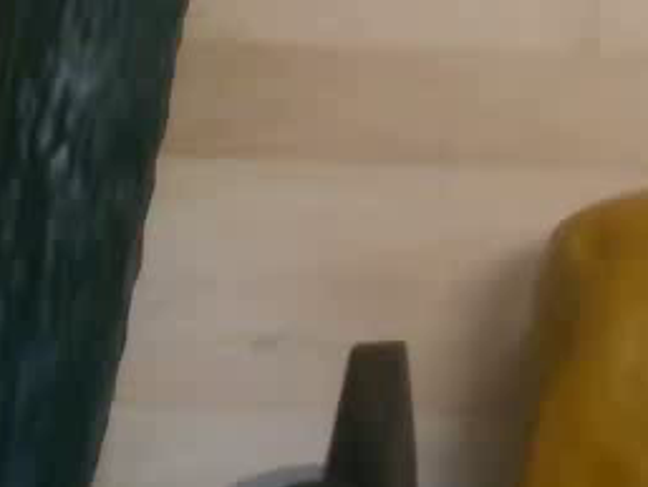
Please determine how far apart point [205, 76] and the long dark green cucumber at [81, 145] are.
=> 3.6 centimeters
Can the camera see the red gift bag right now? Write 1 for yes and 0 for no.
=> 0
